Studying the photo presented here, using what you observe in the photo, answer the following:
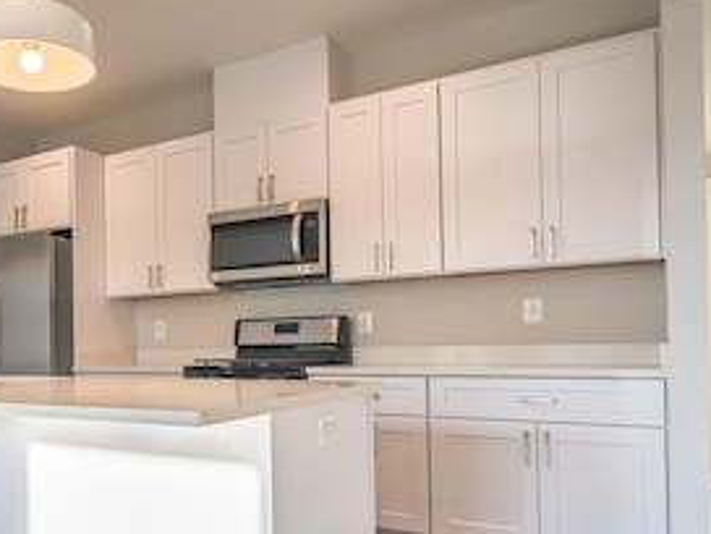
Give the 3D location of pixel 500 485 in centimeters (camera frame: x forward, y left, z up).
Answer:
(300, -59, -95)

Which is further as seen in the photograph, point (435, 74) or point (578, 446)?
point (435, 74)

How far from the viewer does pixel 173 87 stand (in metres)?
4.39

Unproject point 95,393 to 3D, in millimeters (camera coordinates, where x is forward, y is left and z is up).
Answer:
(1572, 656, -318)

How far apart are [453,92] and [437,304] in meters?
1.07

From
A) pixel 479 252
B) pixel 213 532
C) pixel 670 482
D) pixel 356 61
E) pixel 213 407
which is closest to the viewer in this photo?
pixel 213 407

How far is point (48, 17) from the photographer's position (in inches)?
66.6

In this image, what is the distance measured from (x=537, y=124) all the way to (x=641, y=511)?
1721 mm

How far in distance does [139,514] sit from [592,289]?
103 inches

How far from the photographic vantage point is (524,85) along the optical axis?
11.3 feet

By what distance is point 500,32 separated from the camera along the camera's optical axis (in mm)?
3842

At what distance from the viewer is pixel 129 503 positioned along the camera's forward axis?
154 centimetres

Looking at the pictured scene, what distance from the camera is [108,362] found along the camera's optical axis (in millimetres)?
4277

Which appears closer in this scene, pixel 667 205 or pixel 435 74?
pixel 667 205

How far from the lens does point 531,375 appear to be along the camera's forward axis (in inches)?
118

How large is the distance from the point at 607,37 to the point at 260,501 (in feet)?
9.60

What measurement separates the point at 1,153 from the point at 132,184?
4.31ft

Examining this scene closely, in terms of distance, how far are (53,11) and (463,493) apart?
2.48 metres

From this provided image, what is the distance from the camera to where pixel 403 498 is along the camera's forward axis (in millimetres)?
3142

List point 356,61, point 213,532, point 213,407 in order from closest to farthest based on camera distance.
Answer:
point 213,407, point 213,532, point 356,61

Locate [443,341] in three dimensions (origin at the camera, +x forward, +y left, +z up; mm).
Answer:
(3737, -422, -415)

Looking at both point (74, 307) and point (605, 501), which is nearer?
point (605, 501)

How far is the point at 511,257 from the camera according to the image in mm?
3413
